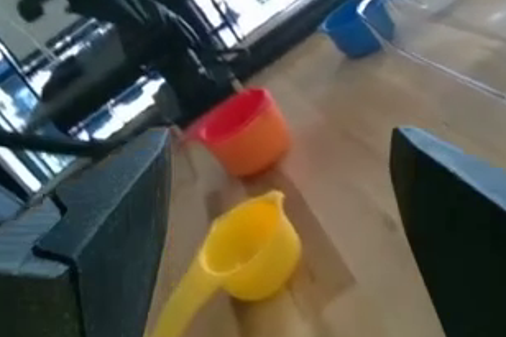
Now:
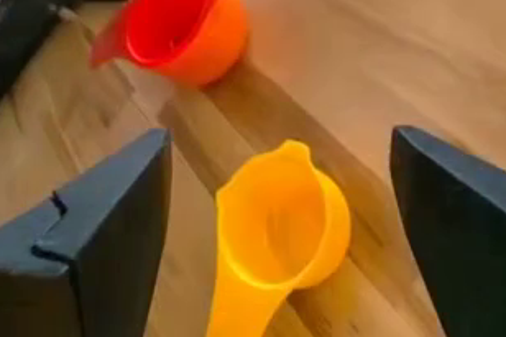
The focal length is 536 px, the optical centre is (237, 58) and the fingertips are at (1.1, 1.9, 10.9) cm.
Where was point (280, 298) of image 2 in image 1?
[223, 279]
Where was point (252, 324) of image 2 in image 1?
[198, 296]
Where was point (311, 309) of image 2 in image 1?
[248, 319]
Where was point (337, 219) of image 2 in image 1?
[284, 243]
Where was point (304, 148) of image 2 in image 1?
[280, 196]
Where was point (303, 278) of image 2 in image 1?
[244, 271]
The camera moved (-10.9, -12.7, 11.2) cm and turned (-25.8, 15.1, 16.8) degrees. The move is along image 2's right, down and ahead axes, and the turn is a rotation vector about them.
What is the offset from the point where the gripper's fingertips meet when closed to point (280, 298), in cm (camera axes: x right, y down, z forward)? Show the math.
In image 1: (223, 279)
Lens distortion: small
Corrected for the turn = (223, 279) rotated by (25.8, -15.1, -16.8) degrees = (112, 46)
Parallax in y = 46 - 298 = -252 px
Pixels from centre = 46 - 58 = -12 px
Depth = (focal length · move down - pixels from centre · move ahead) / parallax = (536 · (-12.7) - (-12) · 11.2) / (-252) = (-6807.2 - (-134.4)) / (-252) = -6672.8 / (-252) = 26.5 cm
Right of the camera = (x - centre x) · depth / focal length = (280 - 237) · 26.5 / 536 = 2.1 cm
Down from the camera = (y - centre y) · depth / focal length = (298 - 58) · 26.5 / 536 = 11.9 cm
From the fingertips = (right, down, depth) - fingertips = (2.1, 11.9, 26.5) - (1.1, 1.9, 10.9) = (1.0, 10.0, 15.6) cm
If I closed now, would that point be between the fingertips? no
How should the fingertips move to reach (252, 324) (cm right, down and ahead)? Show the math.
In image 1: (198, 296)
Lens distortion: small
Corrected for the turn = (198, 296) rotated by (25.8, -15.1, -16.8) degrees = (94, 68)
Parallax in y = 68 - 324 = -256 px
Pixels from centre = 68 - 58 = 10 px
Depth = (focal length · move down - pixels from centre · move ahead) / parallax = (536 · (-12.7) - 10 · 11.2) / (-256) = (-6807.2 - 112) / (-256) = -6919.2 / (-256) = 27.0 cm
Right of the camera = (x - centre x) · depth / focal length = (252 - 237) · 27.0 / 536 = 0.8 cm
Down from the camera = (y - centre y) · depth / focal length = (324 - 58) · 27.0 / 536 = 13.4 cm
From the fingertips = (right, down, depth) - fingertips = (0.8, 13.4, 27.0) - (1.1, 1.9, 10.9) = (-0.3, 11.5, 16.1) cm
If I closed now, would that point be between the fingertips? no
